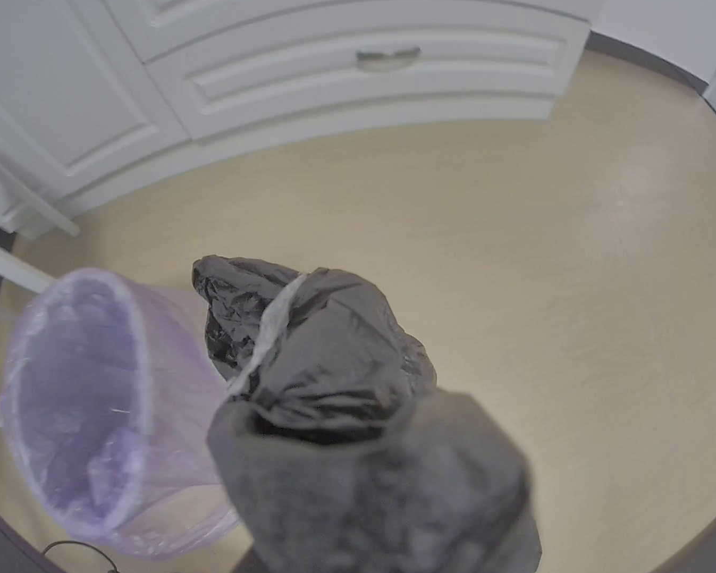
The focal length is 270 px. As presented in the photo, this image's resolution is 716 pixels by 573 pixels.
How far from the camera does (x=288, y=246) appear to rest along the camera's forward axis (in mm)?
453

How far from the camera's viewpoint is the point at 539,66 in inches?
15.44

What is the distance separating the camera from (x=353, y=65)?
397 millimetres

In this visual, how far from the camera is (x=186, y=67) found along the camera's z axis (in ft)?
1.096

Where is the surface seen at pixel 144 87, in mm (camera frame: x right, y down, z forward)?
(-371, -349, 338)

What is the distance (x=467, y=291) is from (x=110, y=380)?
0.492m

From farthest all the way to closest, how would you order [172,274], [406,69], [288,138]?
[288,138]
[172,274]
[406,69]

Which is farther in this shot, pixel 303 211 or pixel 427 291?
pixel 303 211

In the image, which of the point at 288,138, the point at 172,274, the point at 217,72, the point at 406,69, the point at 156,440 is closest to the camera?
the point at 156,440

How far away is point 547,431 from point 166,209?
2.663 ft

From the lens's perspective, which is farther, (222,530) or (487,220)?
(487,220)

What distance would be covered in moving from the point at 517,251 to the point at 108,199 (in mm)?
955

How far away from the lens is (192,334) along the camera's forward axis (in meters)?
0.206

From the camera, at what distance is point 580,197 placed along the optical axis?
1.464ft

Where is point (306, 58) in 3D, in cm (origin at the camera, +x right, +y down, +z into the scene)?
(-8.4, -37.8, 37.4)

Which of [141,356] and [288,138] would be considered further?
[288,138]

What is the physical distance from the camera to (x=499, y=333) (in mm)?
372

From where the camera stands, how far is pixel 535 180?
1.530 ft

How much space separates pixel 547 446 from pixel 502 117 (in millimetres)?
654

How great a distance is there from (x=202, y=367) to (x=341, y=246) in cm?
29.7

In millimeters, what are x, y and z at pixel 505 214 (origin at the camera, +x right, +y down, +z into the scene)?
(260, -127, 443)

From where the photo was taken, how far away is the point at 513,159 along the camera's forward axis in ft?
1.603

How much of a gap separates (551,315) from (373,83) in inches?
19.62
